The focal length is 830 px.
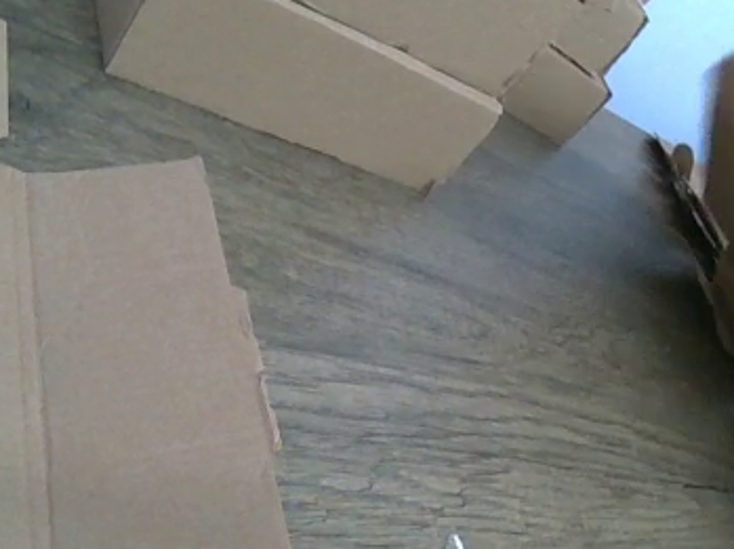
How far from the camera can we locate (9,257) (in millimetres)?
249

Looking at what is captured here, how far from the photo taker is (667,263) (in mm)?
624

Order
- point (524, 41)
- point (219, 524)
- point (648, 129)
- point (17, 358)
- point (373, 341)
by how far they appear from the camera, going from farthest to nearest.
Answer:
point (648, 129) > point (524, 41) > point (373, 341) > point (17, 358) > point (219, 524)

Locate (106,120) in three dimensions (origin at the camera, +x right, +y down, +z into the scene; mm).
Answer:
(-100, -58, 322)

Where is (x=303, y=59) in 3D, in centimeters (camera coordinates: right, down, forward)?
(-2.7, -9.0, 36.0)

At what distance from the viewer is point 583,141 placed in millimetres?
676

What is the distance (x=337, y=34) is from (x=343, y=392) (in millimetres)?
151

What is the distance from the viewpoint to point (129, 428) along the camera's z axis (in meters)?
0.220

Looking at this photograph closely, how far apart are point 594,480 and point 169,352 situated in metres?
0.227

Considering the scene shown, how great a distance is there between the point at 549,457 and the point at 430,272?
0.104 metres

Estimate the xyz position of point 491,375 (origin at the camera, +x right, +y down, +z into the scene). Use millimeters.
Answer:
(57, 47, 377)

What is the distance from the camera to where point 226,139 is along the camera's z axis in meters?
0.364

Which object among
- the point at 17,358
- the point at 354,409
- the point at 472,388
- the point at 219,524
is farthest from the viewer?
the point at 472,388

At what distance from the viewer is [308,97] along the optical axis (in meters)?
0.377

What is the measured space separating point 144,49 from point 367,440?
0.178m

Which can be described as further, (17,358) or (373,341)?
(373,341)

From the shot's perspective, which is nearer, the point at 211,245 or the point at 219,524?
the point at 219,524

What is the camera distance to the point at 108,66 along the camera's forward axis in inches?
13.32

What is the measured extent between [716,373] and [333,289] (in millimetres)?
330

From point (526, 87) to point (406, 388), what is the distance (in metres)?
0.331

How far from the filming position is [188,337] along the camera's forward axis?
0.240 meters

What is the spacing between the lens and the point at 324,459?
0.920 feet

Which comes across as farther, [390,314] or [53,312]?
[390,314]
